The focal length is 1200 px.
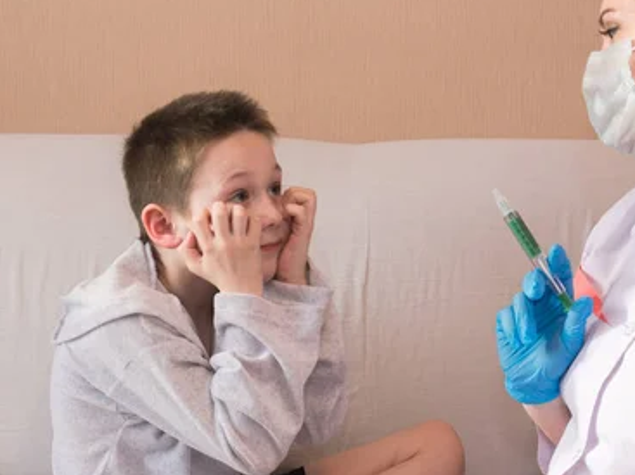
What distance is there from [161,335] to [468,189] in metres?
0.59

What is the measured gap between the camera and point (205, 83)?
2235mm

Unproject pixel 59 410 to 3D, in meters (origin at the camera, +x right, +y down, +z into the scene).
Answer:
(-0.34, 0.23, 1.60)

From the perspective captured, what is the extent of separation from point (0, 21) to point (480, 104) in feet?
2.95

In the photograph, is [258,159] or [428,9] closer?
[258,159]

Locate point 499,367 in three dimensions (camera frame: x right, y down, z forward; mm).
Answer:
(279, 200, 1835)

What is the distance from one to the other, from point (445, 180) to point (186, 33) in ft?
2.01

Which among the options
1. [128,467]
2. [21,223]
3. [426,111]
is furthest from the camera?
[426,111]

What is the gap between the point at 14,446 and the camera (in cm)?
182

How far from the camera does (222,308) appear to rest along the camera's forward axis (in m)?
1.54

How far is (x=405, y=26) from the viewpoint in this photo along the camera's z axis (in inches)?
86.9

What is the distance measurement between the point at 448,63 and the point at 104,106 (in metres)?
0.65

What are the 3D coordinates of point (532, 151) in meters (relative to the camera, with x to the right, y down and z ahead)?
(0.35, -0.14, 1.93)

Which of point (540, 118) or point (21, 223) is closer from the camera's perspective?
point (21, 223)

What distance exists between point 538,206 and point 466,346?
9.8 inches

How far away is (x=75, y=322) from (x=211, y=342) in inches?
7.9

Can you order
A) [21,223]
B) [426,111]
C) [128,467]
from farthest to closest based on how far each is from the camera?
[426,111] > [21,223] > [128,467]

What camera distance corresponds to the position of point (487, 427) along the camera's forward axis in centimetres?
183

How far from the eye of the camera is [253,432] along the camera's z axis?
59.1 inches

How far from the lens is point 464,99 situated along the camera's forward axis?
2236mm

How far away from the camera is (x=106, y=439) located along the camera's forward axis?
1581 mm

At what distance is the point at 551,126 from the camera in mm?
2246
